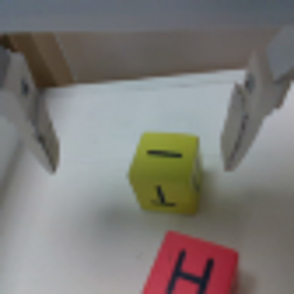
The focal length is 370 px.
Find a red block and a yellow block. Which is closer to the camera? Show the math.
Red block: pixel (183, 264), depth ≈ 16.0 cm
Yellow block: pixel (166, 169), depth ≈ 19.2 cm
Comparison: 16.0 < 19.2
Answer: red block
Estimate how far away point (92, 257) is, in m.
0.209
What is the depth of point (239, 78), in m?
0.281
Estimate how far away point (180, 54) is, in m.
0.405
